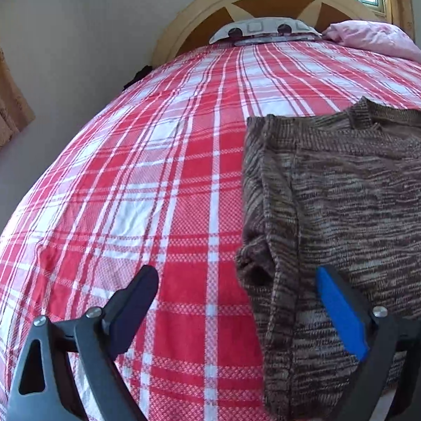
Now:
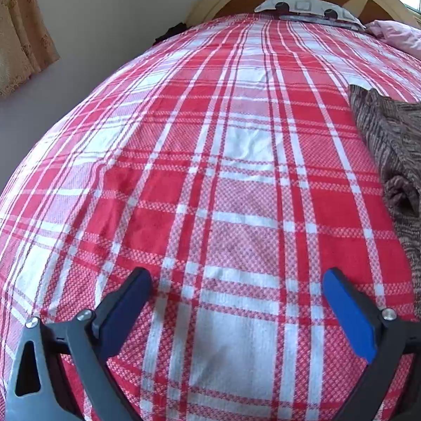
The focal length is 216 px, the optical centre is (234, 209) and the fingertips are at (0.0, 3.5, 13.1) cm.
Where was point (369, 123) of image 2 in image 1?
[255, 163]
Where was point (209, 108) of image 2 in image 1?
[114, 182]
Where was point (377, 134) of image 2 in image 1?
[256, 179]
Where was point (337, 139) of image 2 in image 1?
[216, 194]
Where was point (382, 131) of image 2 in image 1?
[260, 174]
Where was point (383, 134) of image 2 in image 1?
[260, 178]
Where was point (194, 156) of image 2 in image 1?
[92, 236]
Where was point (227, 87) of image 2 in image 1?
[137, 152]
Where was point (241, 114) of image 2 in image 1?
[136, 185]
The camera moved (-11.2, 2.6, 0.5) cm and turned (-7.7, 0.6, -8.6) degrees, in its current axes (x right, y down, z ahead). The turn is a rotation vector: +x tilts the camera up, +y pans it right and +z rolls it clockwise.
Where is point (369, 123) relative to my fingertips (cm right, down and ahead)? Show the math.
Same point in image 1: (255, 163)
Lens distortion: too large to triangulate
Depth ≈ 17.4 cm
Right of the camera ≈ 13.5 cm
Down from the camera ≈ -8.6 cm
Offset = (right, down, depth) − fingertips = (13.5, -8.6, 17.4) − (0.0, 3.5, 13.1) = (13.5, -12.1, 4.3) cm
Would closing now pinch that exact spot? no
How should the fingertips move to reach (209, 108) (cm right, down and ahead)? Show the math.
Same point in image 1: (114, 182)
Lens distortion: too large to triangulate
Depth ≈ 22.0 cm
Right of the camera ≈ -2.8 cm
Down from the camera ≈ -11.1 cm
Offset = (right, down, depth) − fingertips = (-2.8, -11.1, 22.0) − (0.0, 3.5, 13.1) = (-2.8, -14.6, 8.9) cm
Would closing now pinch that exact spot? no
